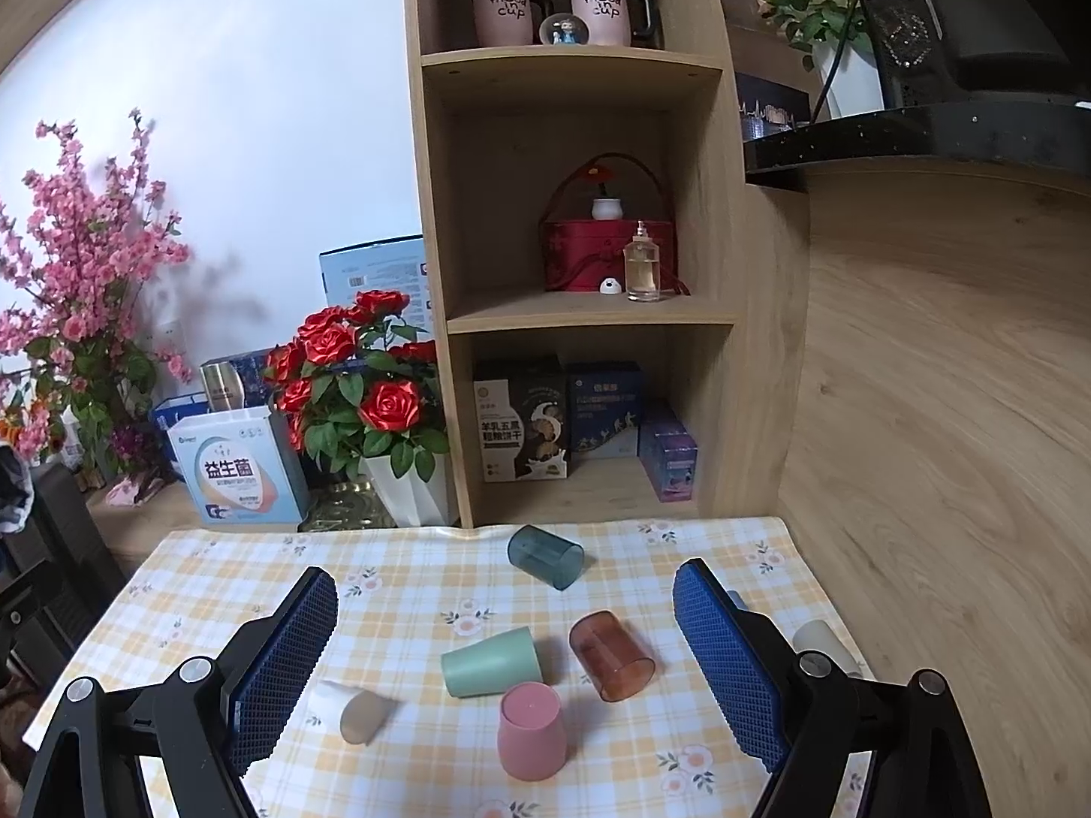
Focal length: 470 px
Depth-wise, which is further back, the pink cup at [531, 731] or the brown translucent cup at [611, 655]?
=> The brown translucent cup.
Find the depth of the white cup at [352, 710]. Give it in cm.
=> 41.1 cm.
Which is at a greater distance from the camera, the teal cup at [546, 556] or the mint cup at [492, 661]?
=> The teal cup.
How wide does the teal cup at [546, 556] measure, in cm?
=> 6.8 cm.
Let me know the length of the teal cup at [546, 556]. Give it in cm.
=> 11.3 cm.
